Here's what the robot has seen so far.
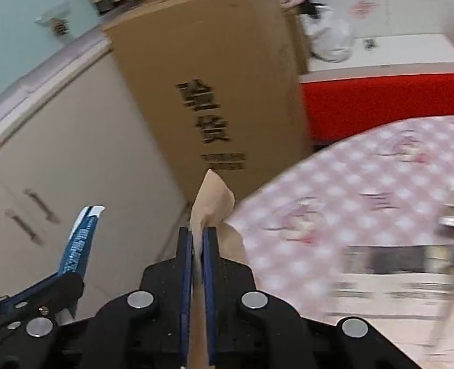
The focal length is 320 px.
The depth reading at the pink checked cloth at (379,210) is 26.5 centimeters.
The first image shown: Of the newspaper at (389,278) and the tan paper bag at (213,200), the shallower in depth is the tan paper bag.
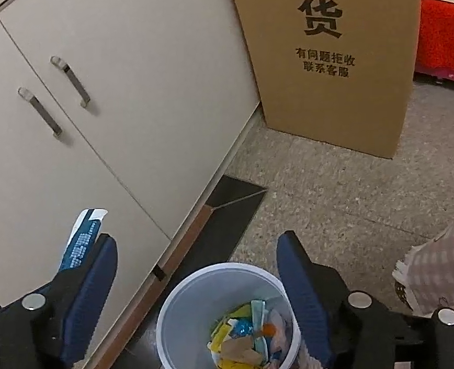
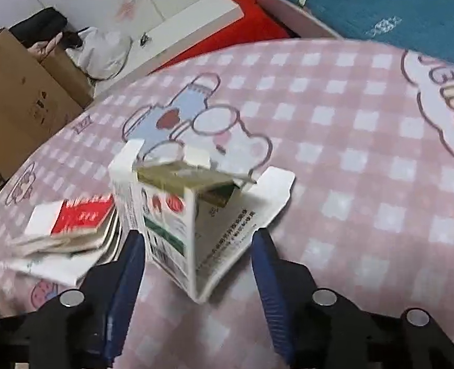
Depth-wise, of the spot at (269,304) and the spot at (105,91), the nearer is the spot at (269,304).
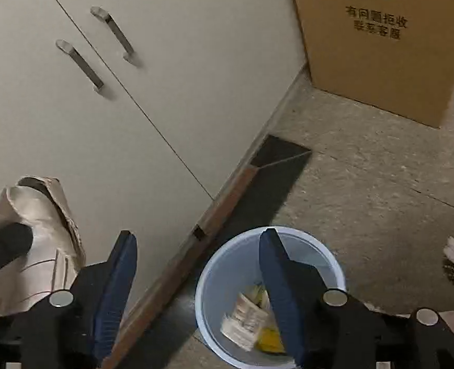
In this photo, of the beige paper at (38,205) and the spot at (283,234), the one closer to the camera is the beige paper at (38,205).
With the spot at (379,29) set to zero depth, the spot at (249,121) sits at 17.2 centimeters.
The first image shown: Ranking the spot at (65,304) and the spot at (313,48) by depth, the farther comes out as the spot at (313,48).
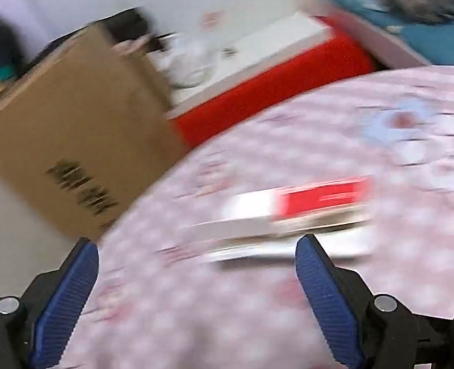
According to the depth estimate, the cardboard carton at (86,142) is 77.1 centimeters from the camera.
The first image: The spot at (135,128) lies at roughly 100.6 centimeters from the camera.
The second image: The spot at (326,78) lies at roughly 78.4 centimeters from the camera.
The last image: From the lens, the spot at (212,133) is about 123.5 centimeters away.
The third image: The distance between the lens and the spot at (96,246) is 16.6 centimeters.
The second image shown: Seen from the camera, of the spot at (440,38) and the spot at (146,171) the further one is the spot at (440,38).
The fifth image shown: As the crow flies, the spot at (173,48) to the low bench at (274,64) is 38.6 centimeters.
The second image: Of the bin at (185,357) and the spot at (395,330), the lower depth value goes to the spot at (395,330).
